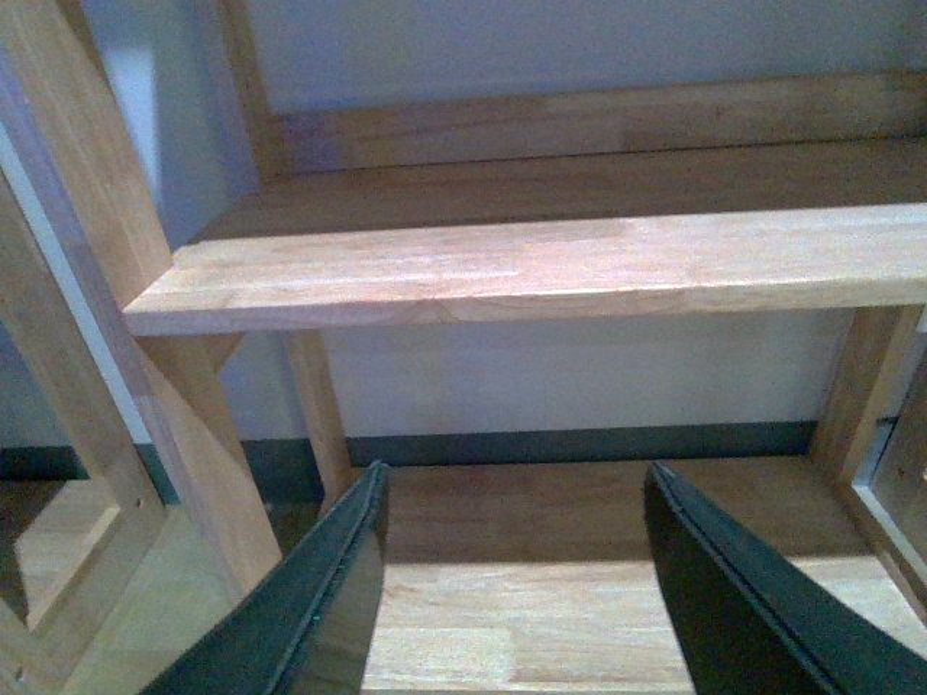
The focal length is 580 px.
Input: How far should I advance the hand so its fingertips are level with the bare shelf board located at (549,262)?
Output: Approximately 23.6 centimeters
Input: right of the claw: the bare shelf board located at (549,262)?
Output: Yes
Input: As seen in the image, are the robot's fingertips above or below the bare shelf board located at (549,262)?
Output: Below
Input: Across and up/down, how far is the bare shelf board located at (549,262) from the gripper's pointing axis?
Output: Right 4.0 centimeters, then down 5.0 centimeters
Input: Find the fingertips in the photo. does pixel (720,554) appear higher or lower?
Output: Lower
